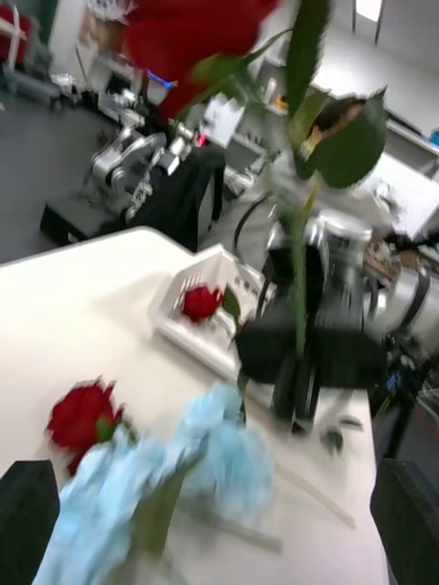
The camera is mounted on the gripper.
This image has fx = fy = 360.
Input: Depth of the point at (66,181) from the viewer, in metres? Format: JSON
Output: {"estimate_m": 3.10}
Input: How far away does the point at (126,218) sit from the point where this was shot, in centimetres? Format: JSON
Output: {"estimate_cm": 227}
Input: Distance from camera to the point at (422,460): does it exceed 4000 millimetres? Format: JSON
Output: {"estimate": false}
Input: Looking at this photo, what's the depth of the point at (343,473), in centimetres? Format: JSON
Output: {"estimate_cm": 58}
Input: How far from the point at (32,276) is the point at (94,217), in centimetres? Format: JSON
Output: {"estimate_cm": 181}
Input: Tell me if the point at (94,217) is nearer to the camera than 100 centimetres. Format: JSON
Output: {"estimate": false}
